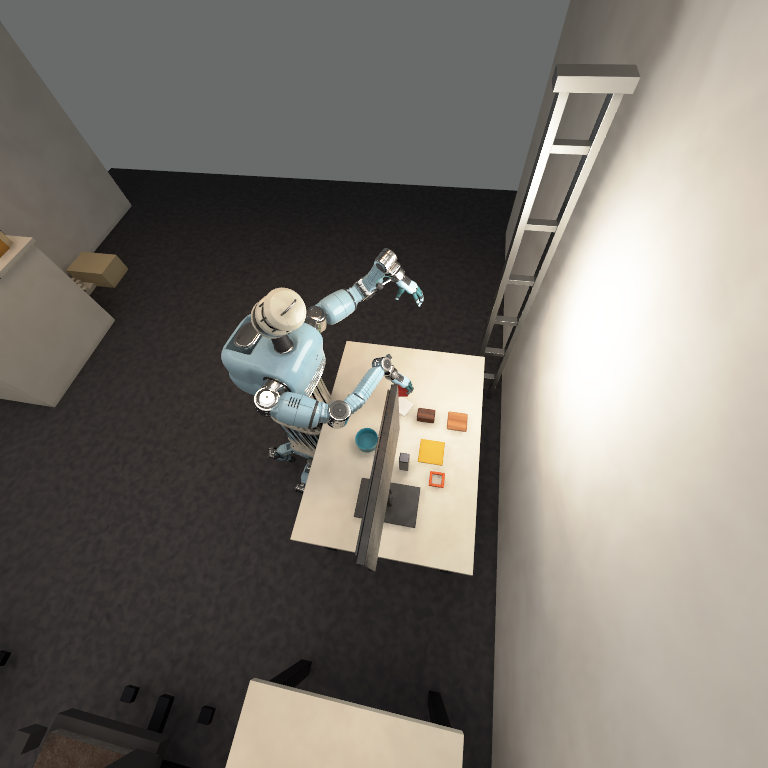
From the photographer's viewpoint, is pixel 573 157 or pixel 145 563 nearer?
pixel 573 157

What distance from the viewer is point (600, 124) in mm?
1120

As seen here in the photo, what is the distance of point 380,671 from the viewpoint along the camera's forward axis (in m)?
1.951

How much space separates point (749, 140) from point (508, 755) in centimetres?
219.6

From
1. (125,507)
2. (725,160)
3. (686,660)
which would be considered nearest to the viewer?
(686,660)

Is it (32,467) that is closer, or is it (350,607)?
(350,607)

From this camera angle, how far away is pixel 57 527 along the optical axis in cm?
242.0

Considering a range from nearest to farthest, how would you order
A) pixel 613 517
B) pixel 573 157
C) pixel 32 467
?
1. pixel 613 517
2. pixel 573 157
3. pixel 32 467

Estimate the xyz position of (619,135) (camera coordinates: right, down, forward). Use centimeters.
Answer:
(80.3, -84.7, 123.6)

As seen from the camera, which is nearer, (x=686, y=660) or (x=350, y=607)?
(x=686, y=660)

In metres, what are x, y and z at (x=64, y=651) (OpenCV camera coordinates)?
(-1.827, 1.529, 2.073)

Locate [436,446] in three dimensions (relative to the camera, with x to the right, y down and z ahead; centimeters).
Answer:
(25.8, 30.7, 177.9)

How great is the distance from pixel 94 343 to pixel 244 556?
2.346 m

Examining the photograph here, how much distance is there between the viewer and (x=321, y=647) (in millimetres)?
2017

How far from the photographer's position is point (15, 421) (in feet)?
9.327

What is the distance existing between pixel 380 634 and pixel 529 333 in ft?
6.273

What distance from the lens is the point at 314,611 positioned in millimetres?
2104

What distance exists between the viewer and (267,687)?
4.454 feet

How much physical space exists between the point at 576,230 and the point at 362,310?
1954mm

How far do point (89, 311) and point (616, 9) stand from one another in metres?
3.871

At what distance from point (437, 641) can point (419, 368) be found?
1512 mm

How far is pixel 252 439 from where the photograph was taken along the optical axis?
2.660 meters

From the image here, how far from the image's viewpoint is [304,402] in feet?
4.566
